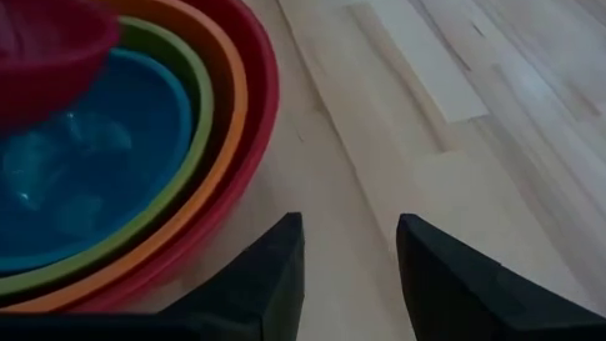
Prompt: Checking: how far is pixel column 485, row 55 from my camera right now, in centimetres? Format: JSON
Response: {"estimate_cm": 38.9}

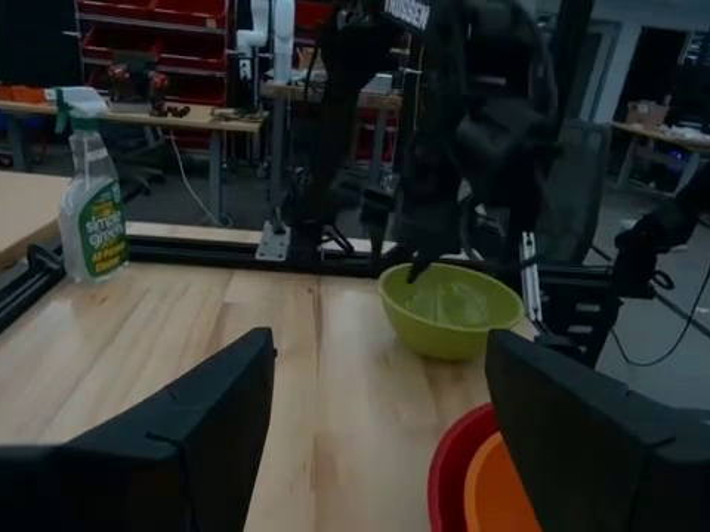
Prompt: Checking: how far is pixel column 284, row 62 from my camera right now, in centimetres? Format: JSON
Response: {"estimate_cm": 261.7}

